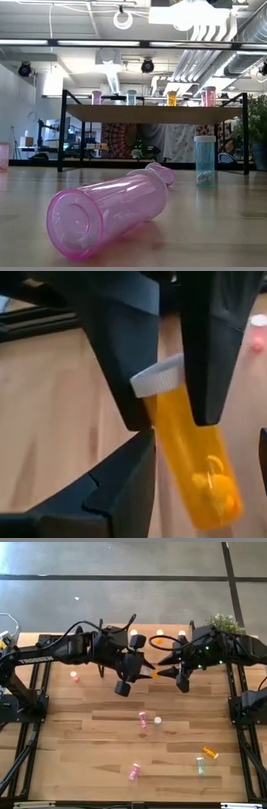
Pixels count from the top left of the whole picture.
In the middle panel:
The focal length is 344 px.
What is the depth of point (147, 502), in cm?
8.8
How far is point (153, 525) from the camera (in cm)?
43.7
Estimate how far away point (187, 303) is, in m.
0.121
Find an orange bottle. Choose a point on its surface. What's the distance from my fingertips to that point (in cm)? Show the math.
Where the fingertips would meet: pixel (214, 441), depth ≈ 10.9 cm
Orange bottle: pixel (205, 473), depth ≈ 12.6 cm
Forward = object depth - fingertip depth = 12.6 - 10.9 = 1.7 cm
Right of the fingertips ≈ -0.2 cm
Down from the fingertips ≈ 1.5 cm
Total distance = √(forward² + right² + down²) = √(1.7² + (-0.2)² + 1.5²) = 2.3 cm
